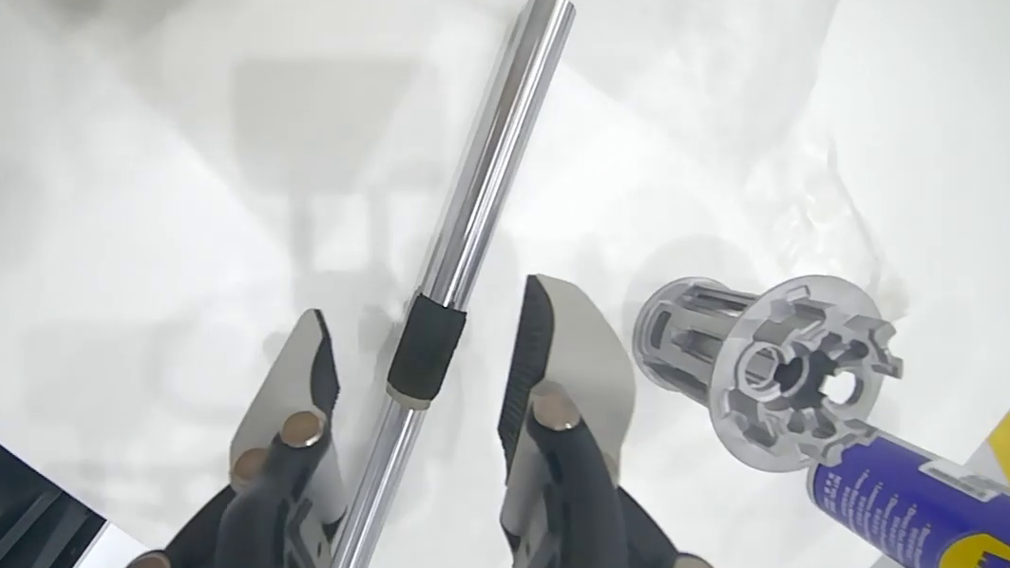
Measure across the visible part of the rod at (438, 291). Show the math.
True span ≈ 1.8 cm
Edge pixels: (419, 285), (467, 302)
Span in the image = sqrt((467 - 419)^2 + (302 - 285)^2) = 51 px
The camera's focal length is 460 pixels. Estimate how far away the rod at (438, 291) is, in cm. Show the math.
Distance = focal length * true span / span in the image = 460 * 1.8 / 51 = 16.2 cm
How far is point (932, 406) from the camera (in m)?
0.200
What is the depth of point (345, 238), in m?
0.160
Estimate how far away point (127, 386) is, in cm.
16.2
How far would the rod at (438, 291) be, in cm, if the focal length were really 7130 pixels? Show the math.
Distance = focal length * true span / span in the image = 7130 * 1.8 / 51 = 251.6 cm
